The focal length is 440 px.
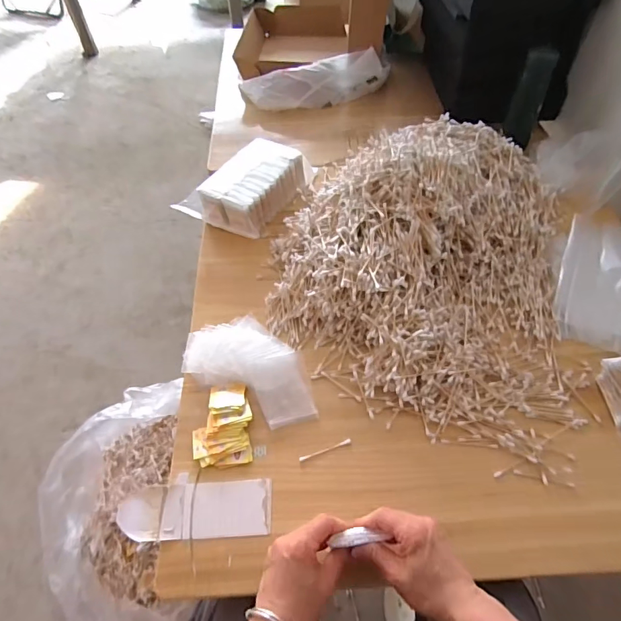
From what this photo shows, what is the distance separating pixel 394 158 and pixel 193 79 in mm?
1767

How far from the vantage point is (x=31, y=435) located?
108.1 centimetres

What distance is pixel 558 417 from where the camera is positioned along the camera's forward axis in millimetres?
544

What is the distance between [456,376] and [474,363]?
0.115ft

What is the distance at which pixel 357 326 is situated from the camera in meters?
0.632

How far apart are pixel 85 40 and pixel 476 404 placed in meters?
2.688

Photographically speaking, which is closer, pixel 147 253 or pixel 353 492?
pixel 353 492

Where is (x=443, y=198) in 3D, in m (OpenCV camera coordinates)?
(0.194, -0.163, 0.644)

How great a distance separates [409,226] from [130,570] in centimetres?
78.0

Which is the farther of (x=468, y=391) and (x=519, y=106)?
(x=519, y=106)

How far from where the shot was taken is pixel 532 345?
60.3 centimetres

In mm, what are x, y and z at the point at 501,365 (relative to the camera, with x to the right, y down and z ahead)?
(248, 72, 574)

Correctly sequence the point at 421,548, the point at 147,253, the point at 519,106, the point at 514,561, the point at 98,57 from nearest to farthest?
the point at 421,548 < the point at 514,561 < the point at 519,106 < the point at 147,253 < the point at 98,57

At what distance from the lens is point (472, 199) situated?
0.665m

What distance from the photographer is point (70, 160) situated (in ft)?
5.762

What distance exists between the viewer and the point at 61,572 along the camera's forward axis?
0.778m

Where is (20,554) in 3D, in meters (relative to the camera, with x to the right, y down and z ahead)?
(-0.616, 0.518, 0.941)

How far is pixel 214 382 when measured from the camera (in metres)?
0.595

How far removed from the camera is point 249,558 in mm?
484

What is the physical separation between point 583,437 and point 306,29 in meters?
1.303

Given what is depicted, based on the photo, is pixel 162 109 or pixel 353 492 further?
pixel 162 109

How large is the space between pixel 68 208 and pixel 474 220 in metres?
1.457

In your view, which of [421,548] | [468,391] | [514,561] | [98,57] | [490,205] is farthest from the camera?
[98,57]
